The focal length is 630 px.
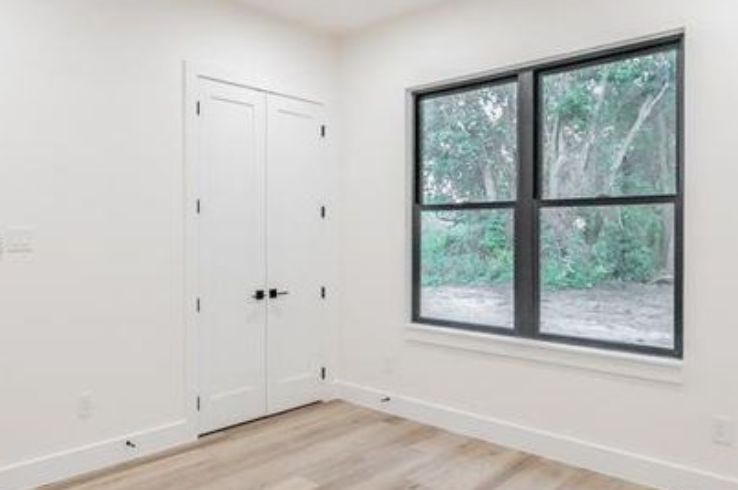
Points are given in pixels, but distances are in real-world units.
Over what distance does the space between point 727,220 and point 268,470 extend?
270 cm

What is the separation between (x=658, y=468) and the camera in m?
3.35

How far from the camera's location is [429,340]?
4430 millimetres

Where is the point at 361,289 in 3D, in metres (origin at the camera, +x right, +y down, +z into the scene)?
(-0.07, 0.35, 4.86)

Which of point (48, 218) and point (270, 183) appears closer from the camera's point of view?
point (48, 218)

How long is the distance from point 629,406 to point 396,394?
166cm

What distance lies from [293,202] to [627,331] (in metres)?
2.40

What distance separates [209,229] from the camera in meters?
4.08

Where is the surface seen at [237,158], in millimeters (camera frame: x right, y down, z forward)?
(-912, -591, 4243)

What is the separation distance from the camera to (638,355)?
3.47 metres

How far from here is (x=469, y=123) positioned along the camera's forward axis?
4.37 metres

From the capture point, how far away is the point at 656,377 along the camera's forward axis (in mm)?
3385

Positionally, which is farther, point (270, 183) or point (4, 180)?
point (270, 183)

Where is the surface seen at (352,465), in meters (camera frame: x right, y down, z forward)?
(-0.11, 1.25, 3.58)

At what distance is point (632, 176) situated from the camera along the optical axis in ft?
11.7

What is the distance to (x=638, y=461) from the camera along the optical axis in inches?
135

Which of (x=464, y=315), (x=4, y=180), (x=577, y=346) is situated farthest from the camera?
(x=464, y=315)

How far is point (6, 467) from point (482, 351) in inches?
110

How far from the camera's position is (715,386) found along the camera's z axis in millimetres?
3205

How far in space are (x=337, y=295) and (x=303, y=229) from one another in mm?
635

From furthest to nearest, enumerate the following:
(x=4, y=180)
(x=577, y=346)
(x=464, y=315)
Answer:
(x=464, y=315) → (x=577, y=346) → (x=4, y=180)

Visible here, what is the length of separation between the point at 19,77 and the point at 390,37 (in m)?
2.57

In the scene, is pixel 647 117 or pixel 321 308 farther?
pixel 321 308
